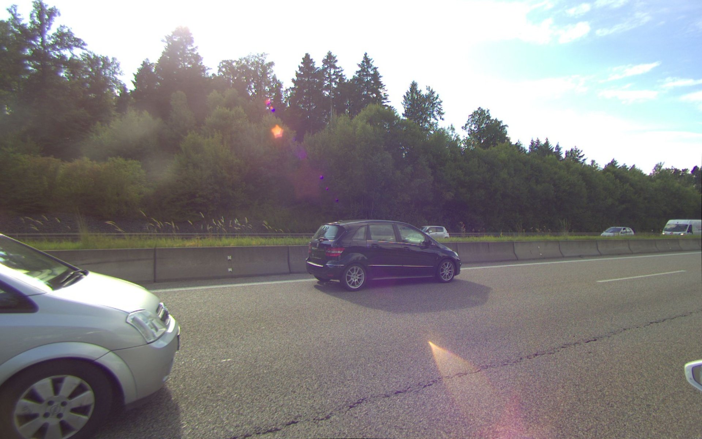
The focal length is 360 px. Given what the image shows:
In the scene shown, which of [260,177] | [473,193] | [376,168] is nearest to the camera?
[260,177]

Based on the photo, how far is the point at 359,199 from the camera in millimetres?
38383

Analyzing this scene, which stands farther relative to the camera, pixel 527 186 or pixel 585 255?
pixel 527 186

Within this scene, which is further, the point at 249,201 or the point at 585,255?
the point at 249,201

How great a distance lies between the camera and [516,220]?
49481 millimetres

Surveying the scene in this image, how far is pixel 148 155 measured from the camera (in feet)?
154

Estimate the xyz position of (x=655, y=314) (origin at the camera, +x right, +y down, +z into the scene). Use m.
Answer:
(5.19, 1.53, 6.19)

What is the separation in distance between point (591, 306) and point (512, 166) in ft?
160

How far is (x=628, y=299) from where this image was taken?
23.7 ft

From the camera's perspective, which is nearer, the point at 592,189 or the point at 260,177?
the point at 260,177

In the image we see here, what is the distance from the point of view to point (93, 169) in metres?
29.1

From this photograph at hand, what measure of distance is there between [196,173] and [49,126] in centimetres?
3575

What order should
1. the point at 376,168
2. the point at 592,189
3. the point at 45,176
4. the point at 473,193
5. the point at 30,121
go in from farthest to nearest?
the point at 592,189, the point at 30,121, the point at 473,193, the point at 376,168, the point at 45,176

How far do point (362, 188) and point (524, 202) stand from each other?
2724 cm

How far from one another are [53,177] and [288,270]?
3049cm

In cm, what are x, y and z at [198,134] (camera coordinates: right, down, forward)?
(-1445, -787, 3349)

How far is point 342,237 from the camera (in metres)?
8.35

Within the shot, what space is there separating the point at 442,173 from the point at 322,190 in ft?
47.0

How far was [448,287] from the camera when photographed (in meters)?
8.21

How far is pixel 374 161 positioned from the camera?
121ft

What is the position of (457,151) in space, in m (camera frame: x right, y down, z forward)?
(13.33, -8.69, 46.11)

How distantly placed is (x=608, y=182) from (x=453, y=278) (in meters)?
69.6

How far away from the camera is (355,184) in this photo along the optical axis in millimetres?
36132
